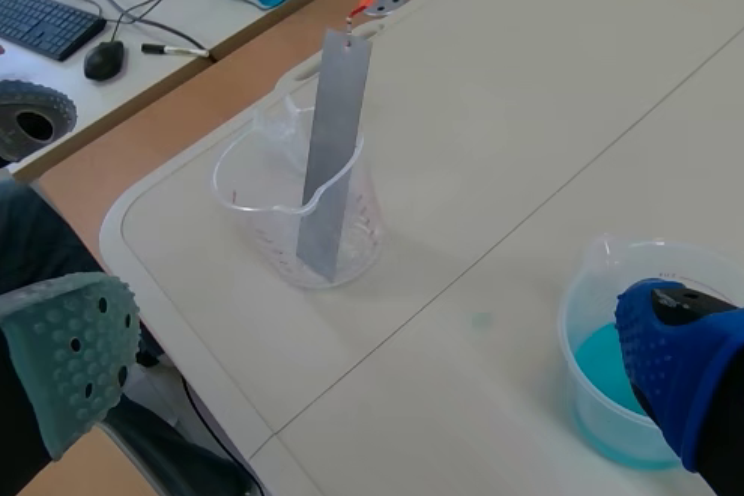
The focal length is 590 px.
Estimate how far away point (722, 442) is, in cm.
9.0
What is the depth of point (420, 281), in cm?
39.2
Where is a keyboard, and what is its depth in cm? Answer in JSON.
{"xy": [18, 18], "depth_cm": 111.9}
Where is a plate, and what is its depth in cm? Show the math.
Position in the image: (331, 154)
Endpoints: (316, 271), (348, 33)
Apparent span = √((348 - 316)² + (271 - 33)²) = 240 px
Actual span ≈ 14.1 cm
Distance = focal length · actual span / apparent span = 590 · 14.1 / 240 = 34.7 cm
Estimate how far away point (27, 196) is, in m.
1.157
